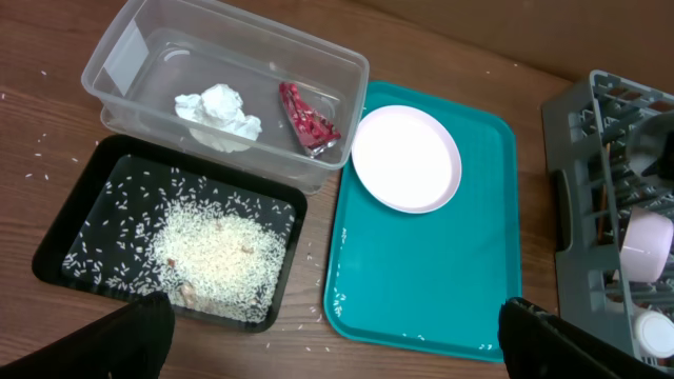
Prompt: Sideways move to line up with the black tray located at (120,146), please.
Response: Left 279mm.

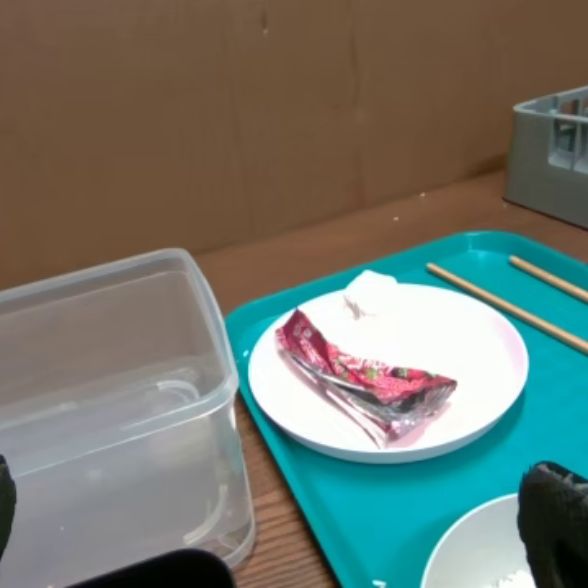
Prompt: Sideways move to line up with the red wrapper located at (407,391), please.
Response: Right 86mm.

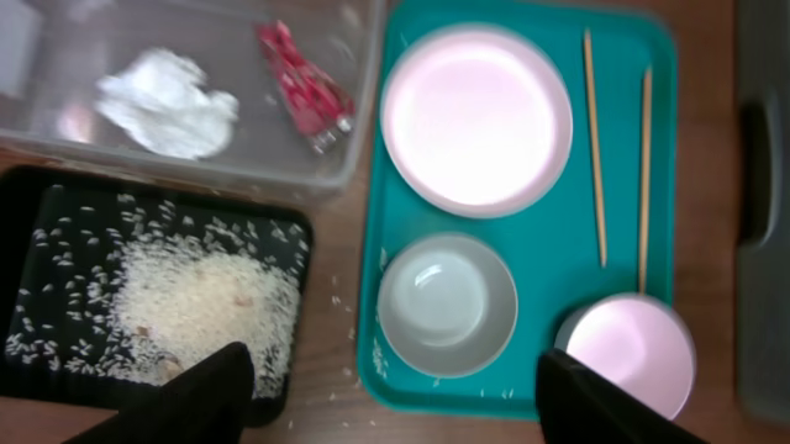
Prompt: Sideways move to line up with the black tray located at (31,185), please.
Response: Left 322mm.

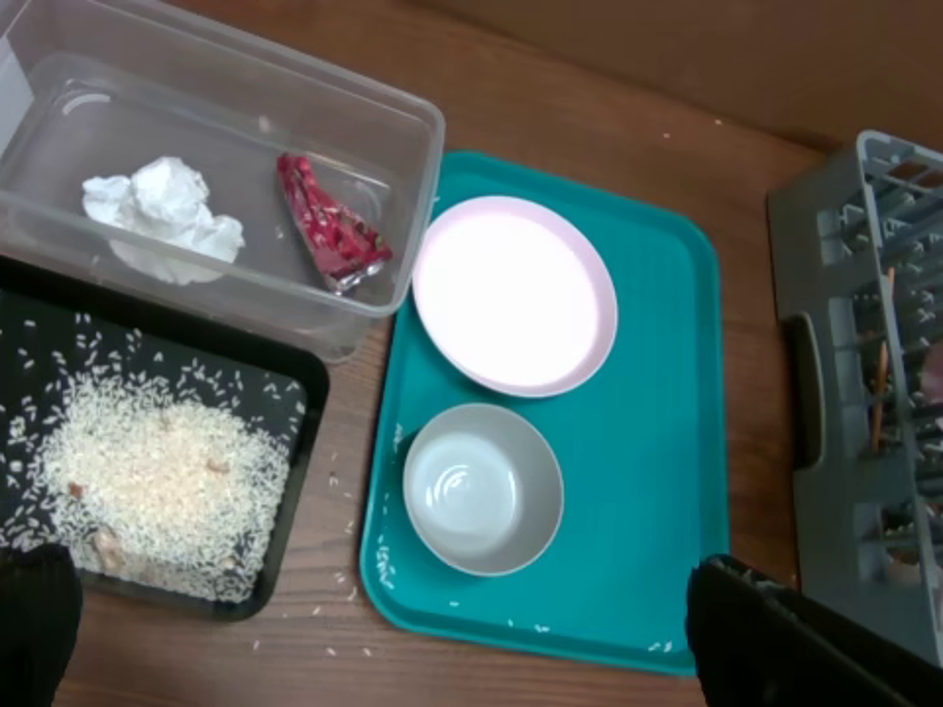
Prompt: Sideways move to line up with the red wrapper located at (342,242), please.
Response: Left 35mm.

